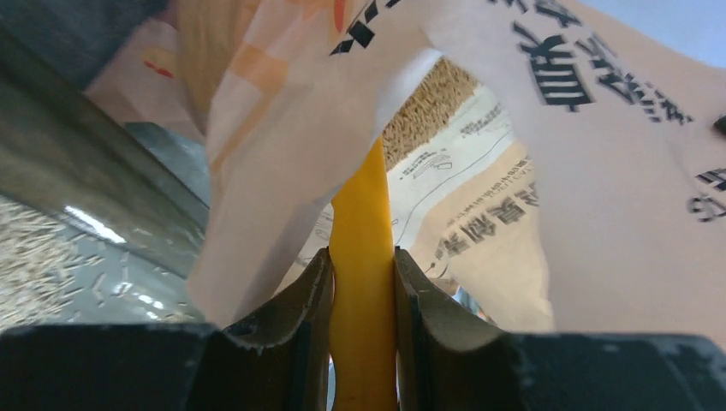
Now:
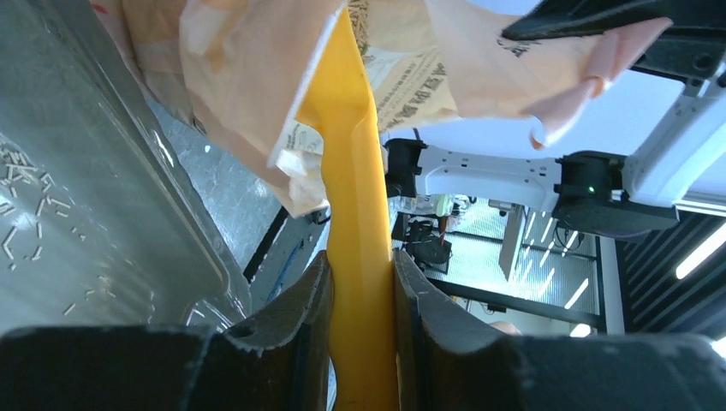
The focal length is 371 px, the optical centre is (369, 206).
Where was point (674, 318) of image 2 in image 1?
out of view
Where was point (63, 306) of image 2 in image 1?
hidden
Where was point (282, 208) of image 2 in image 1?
hidden
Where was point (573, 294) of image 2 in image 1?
out of view
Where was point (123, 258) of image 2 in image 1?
hidden
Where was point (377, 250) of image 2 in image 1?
moved
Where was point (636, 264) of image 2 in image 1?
out of view
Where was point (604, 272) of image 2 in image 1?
out of view
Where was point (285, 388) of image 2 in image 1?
on the gripper
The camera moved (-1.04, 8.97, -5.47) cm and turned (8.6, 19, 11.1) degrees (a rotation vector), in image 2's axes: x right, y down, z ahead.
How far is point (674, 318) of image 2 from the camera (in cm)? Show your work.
Match in image 1: out of view, so can't triangulate
Estimated depth ≈ 319.6 cm
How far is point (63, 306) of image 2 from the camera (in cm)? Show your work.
Match in image 1: hidden, so can't triangulate
Estimated depth ≈ 22.9 cm
